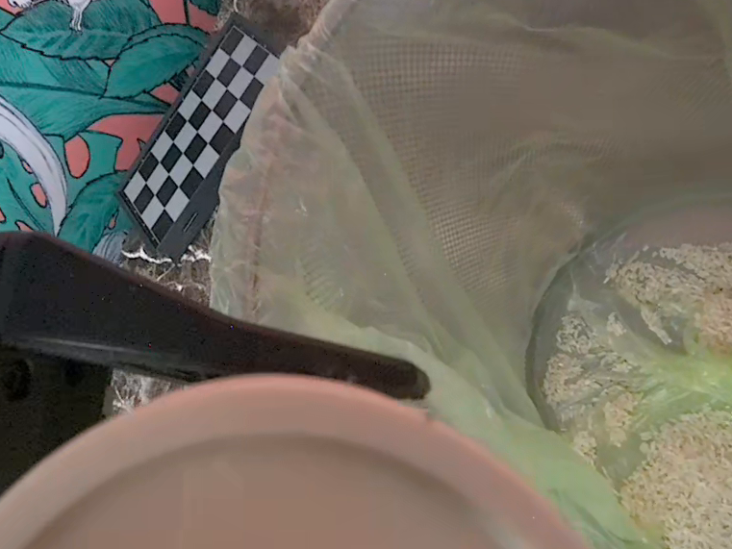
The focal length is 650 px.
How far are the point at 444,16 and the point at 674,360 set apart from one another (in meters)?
0.257

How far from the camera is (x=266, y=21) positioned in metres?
0.726

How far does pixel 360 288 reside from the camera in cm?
27.3

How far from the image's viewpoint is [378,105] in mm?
277

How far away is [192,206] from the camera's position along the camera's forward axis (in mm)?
651

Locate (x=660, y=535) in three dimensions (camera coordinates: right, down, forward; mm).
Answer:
(161, 135, 406)

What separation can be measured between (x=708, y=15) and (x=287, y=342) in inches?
9.23

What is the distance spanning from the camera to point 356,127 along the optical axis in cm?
27.3

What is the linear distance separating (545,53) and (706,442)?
0.771ft

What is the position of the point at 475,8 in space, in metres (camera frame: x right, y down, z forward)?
(0.043, -0.104, 0.273)

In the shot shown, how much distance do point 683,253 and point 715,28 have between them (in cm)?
19.1

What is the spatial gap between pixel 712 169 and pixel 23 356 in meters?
0.383

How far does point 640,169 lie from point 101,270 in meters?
0.364

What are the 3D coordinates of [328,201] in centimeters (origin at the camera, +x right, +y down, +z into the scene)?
(-1.7, -2.8, 26.0)

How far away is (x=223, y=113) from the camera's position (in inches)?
26.19

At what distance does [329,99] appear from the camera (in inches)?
10.40

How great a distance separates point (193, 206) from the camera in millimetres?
649

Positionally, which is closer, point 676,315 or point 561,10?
point 561,10

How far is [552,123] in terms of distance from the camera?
352 mm
